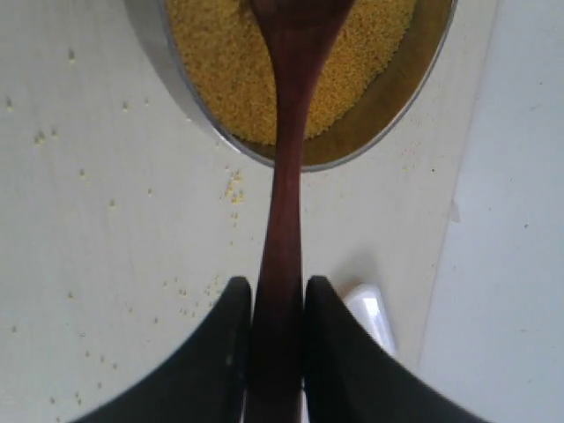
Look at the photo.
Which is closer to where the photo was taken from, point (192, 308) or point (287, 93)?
Point (287, 93).

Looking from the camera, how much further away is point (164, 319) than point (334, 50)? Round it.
4 cm.

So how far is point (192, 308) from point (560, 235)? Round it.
29 cm.

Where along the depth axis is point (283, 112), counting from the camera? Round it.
11 cm.

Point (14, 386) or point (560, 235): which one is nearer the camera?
Point (14, 386).

